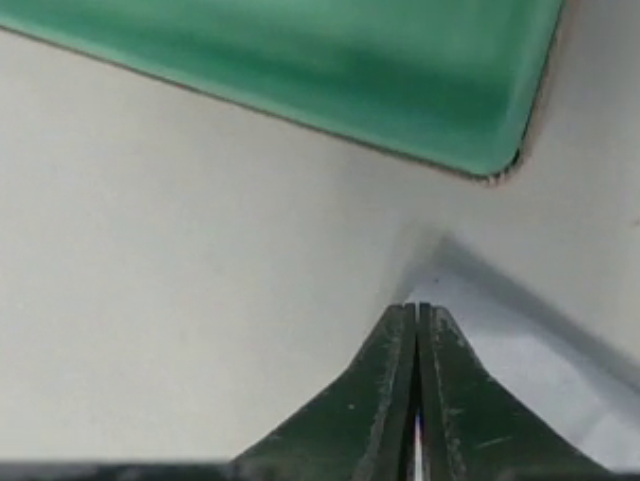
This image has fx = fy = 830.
> Depth of the spot at pixel x=446, y=242 from the viewer? Report lengths in centimetres.
18.8 cm or so.
> Compute the norm of the vector from the spot at pixel x=621, y=168 to the spot at pixel x=155, y=378. Report lengths in centimetres.
Estimated: 13.4 cm.
> Order the spot at pixel x=621, y=168 and the spot at pixel x=54, y=446 by distance to the camera: which is closest?
Going with the spot at pixel x=621, y=168.
> Estimate how far from the lens the spot at pixel x=452, y=153 is. Report lengths in centimetres.
I'd estimate 17.6 cm.
> The spot at pixel x=54, y=1 is how far from the camera? Report lengths in centimetres.
Maybe 21.5 cm.
> Relative to the camera, is the spot at pixel x=155, y=378 nearer than the spot at pixel x=511, y=335? (Y/N)
N
